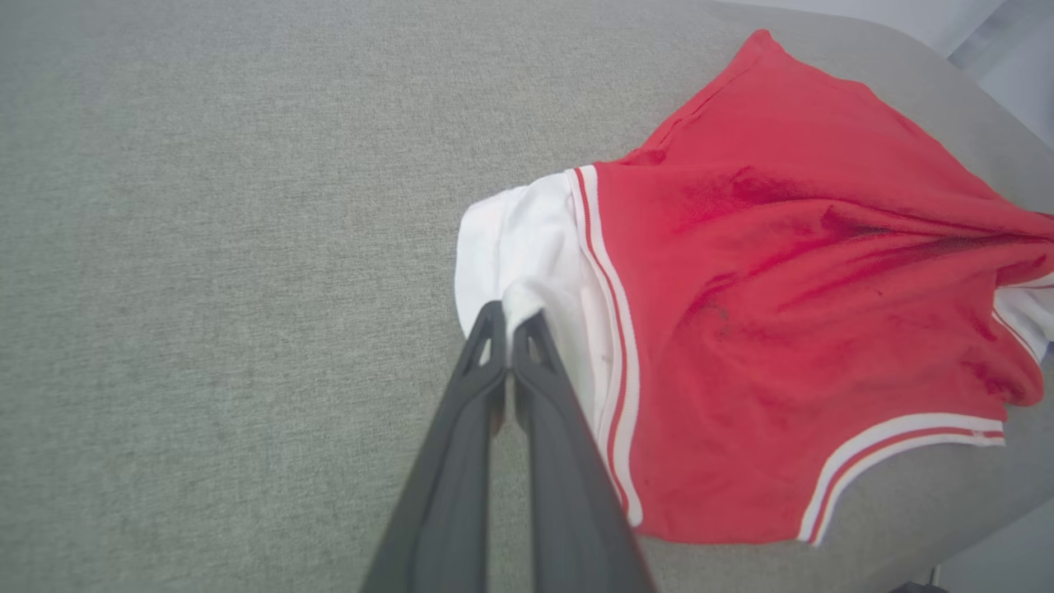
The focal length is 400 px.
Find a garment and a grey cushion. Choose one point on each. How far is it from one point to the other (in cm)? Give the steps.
Garment: pixel (795, 282), depth ≈ 20.7 cm
Grey cushion: pixel (258, 145), depth ≈ 21.0 cm
Gap in the image plane ≈ 29.3 cm
Depth gap = 21.0 − 20.7 = 0.3 cm
Total distance = √(gap in the image plane² + depth gap²) = √(29.3² + 0.3²) = 29.3 cm
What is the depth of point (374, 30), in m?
0.283
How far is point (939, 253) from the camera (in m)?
0.230
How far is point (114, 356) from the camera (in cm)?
15.2
